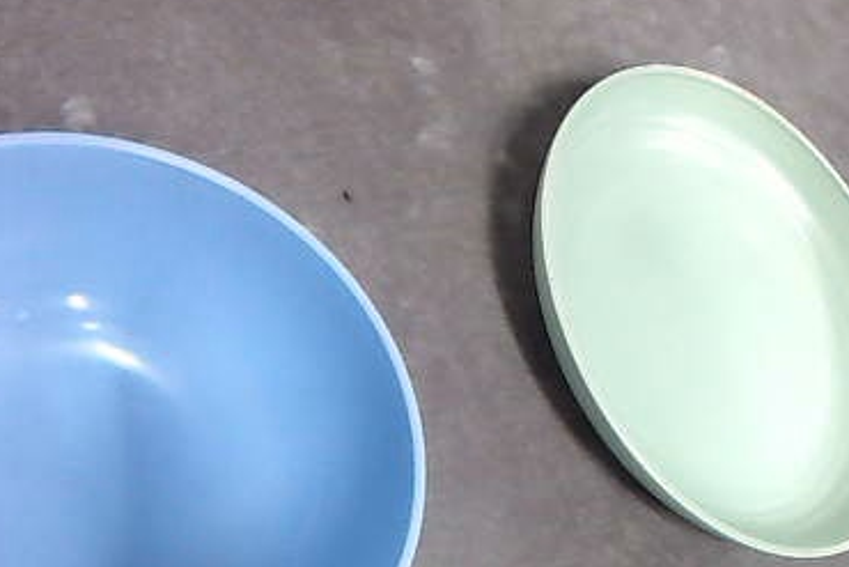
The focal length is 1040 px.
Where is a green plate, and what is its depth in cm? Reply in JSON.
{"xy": [728, 315], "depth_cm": 41.6}
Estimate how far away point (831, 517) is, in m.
0.397
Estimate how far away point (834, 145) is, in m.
0.512
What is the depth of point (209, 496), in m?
0.273
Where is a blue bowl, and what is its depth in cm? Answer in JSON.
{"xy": [115, 448], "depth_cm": 26.4}
